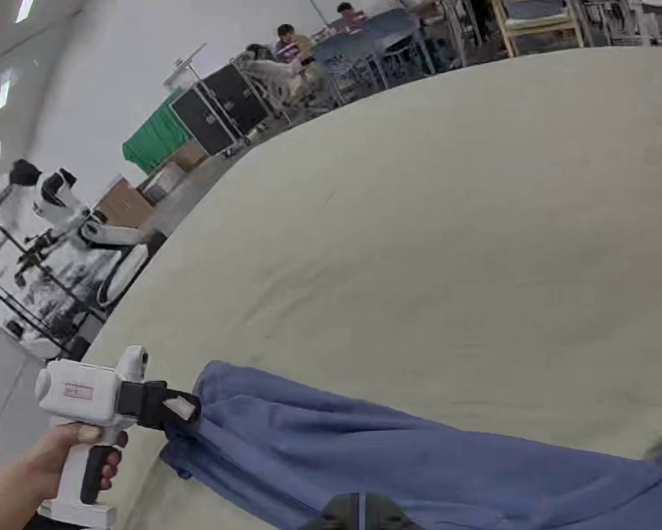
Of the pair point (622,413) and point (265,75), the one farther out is point (265,75).
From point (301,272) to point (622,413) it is 45.7 cm.
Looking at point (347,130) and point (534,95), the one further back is point (347,130).
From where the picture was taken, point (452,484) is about 21.0 cm away.
